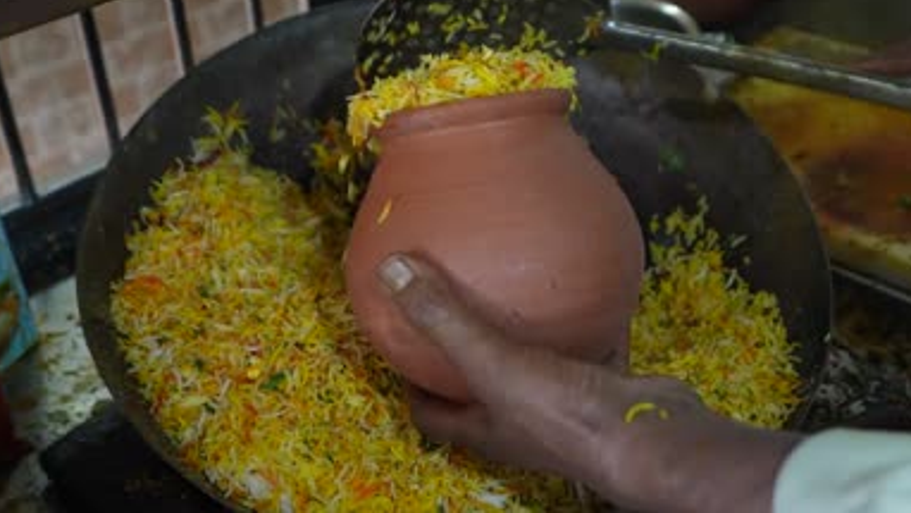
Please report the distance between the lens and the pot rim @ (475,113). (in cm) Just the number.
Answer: 84.8
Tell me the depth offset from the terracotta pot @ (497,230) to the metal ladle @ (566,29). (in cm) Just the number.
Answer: 18.5
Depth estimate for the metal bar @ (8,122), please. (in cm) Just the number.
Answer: 121.4
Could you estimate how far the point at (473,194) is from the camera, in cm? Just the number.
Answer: 85.3
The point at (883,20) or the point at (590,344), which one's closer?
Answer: point at (590,344)
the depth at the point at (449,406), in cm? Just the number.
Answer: 88.2
